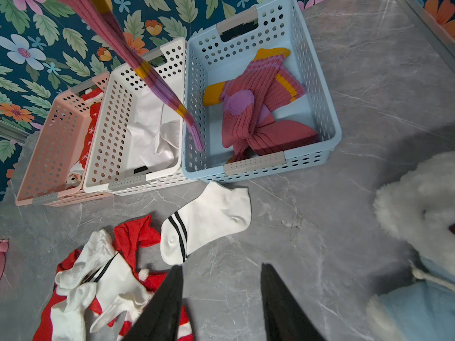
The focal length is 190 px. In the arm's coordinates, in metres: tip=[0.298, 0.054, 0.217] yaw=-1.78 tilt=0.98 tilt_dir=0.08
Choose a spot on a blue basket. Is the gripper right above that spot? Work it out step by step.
Blue basket: pixel (217, 59)
Spot straight below the gripper: (275, 270)
Error right in the picture ≈ -0.072 m
Error up in the picture ≈ 0.396 m
Picture right, in the arm's axes = (cos(yaw), sin(yaw)) = (cos(-1.78), sin(-1.78)) = (-0.208, -0.978)
Picture up, in the arm's axes = (-sin(yaw), cos(yaw)) = (0.978, -0.208)
Move = error right * picture right + error up * picture up = -0.072 * (-0.208, -0.978) + 0.396 * (0.978, -0.208) = (0.402, -0.012) m
Goal = tip + move = (0.298, 0.054) + (0.402, -0.012) = (0.700, 0.042) m
Length of the move = sqrt(0.402^2 + (-0.012)^2) = 0.402 m
Lined up (within 0.02 m)? 0.402 >= 0.02, so no
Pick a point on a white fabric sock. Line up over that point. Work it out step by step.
White fabric sock: pixel (98, 251)
Spot straight below the gripper: (275, 270)
Error right in the picture ≈ -0.319 m
Error up in the picture ≈ 0.025 m
Picture right, in the arm's axes = (cos(yaw), sin(yaw)) = (cos(-1.78), sin(-1.78)) = (-0.208, -0.978)
Picture up, in the arm's axes = (-sin(yaw), cos(yaw)) = (0.978, -0.208)
Move = error right * picture right + error up * picture up = -0.319 * (-0.208, -0.978) + 0.025 * (0.978, -0.208) = (0.091, 0.307) m
Goal = tip + move = (0.298, 0.054) + (0.091, 0.307) = (0.389, 0.361) m
Length of the move = sqrt(0.091^2 + 0.307^2) = 0.320 m
Lined up before moving (within 0.02 m)? 0.320 >= 0.02, so no
